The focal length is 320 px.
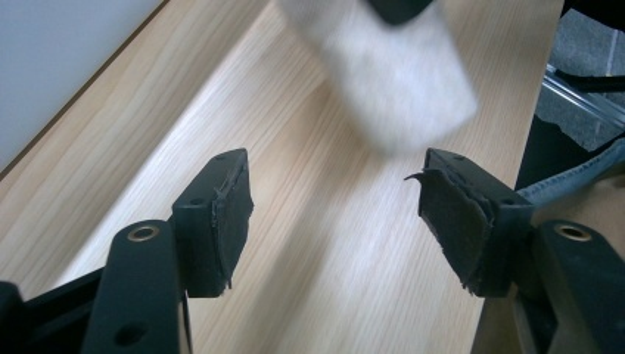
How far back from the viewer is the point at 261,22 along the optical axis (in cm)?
18.3

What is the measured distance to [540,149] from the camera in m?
0.286

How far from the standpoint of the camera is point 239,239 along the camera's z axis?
0.306 ft

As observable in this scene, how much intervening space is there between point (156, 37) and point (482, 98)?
0.191 m

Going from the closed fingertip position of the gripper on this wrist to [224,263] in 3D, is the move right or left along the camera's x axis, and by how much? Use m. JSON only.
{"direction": "left", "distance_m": 0.031}

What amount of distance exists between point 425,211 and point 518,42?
0.602ft

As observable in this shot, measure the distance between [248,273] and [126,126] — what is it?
0.091m

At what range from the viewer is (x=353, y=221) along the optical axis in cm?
15.8

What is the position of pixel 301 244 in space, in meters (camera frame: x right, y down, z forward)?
(-0.005, 0.031, 0.150)

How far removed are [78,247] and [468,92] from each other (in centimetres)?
16.9

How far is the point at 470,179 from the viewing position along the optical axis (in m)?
0.084

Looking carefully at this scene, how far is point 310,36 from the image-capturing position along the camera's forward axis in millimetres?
114

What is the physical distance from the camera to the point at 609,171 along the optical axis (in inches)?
10.21

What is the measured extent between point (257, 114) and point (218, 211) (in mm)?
98

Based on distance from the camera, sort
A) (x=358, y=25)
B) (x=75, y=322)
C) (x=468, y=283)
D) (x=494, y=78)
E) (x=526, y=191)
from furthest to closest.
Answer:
1. (x=526, y=191)
2. (x=494, y=78)
3. (x=358, y=25)
4. (x=468, y=283)
5. (x=75, y=322)

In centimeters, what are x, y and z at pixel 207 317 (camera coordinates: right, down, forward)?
(-4.4, 5.9, 13.4)

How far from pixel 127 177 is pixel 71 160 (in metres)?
0.025

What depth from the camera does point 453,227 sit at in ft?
0.289

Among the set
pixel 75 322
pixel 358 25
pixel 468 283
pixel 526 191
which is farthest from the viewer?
pixel 526 191

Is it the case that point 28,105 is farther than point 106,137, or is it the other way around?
point 106,137

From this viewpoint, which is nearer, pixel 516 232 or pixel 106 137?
pixel 516 232

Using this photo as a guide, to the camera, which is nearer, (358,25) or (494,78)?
(358,25)

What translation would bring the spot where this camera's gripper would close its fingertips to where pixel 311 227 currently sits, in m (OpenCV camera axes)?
(-0.010, 0.017, 0.040)

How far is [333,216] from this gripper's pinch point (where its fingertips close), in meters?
0.045

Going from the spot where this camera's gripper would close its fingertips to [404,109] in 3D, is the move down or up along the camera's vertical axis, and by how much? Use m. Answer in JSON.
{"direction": "up", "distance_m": 0.033}

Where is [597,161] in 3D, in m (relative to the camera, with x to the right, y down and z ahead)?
(0.239, -0.013, 0.266)

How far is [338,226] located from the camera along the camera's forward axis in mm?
156
